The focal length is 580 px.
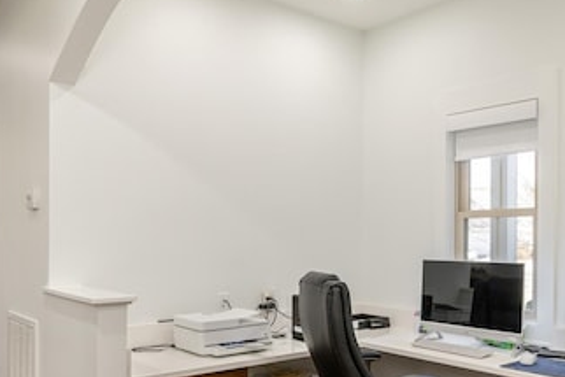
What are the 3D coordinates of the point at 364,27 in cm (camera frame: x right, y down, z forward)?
(57, -110, 411)

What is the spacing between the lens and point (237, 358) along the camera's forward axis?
2.74m

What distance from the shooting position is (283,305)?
3615mm

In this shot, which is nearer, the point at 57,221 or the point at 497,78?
the point at 57,221

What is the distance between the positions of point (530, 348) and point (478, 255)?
2.34ft

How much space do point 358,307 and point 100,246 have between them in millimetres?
1857

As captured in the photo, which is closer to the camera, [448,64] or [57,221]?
[57,221]

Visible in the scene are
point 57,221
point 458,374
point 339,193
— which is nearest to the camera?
point 57,221

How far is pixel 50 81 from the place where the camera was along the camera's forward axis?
9.28 ft

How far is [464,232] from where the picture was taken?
350 centimetres

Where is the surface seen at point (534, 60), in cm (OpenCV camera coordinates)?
(136, -68, 316)

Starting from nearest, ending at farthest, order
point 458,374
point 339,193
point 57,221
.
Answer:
point 57,221, point 458,374, point 339,193

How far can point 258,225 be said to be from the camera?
11.8ft

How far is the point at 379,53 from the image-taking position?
4058 millimetres

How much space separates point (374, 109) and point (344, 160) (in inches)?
16.0

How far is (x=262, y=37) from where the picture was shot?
12.1 ft

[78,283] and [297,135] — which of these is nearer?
[78,283]

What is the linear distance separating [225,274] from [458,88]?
1.78 m

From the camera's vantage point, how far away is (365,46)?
4.17 m

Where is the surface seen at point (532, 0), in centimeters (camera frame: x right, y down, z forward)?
(136, -100, 321)

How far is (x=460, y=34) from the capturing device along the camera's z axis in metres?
3.55

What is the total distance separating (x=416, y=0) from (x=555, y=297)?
6.39 feet

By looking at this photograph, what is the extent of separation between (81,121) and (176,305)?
1086mm
